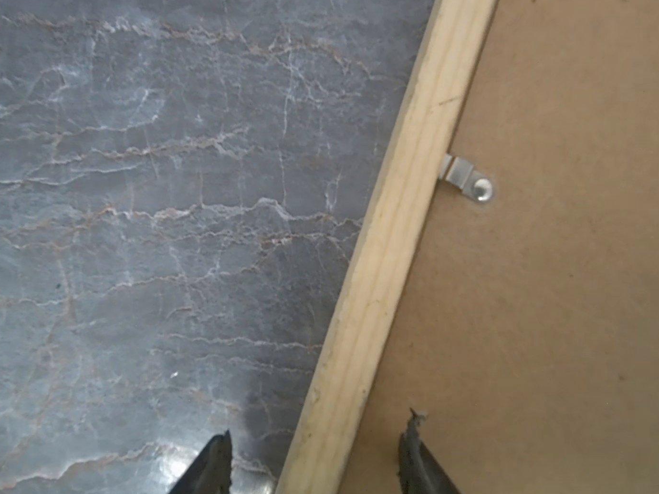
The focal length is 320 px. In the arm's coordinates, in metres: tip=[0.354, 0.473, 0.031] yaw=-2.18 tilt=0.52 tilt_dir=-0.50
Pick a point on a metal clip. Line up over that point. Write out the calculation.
Metal clip: at (456, 170)
Going straight down, the gripper lands at: (308, 454)
Offset right in the picture ≈ 0.046 m
Offset up in the picture ≈ 0.078 m
Picture right, in the arm's axes = (cos(yaw), sin(yaw)) = (cos(-2.18), sin(-2.18)) = (-0.572, -0.820)
Picture up, in the arm's axes = (-sin(yaw), cos(yaw)) = (0.820, -0.572)
Move = offset right × picture right + offset up × picture up = 0.046 × (-0.572, -0.820) + 0.078 × (0.820, -0.572) = (0.038, -0.082) m
New position = tip + move = (0.354, 0.473) + (0.038, -0.082) = (0.392, 0.391) m
Distance to move = √(0.038² + (-0.082)²) = 0.090 m
Already lined up (within 0.02 m)? 0.090 ≥ 0.02, so no
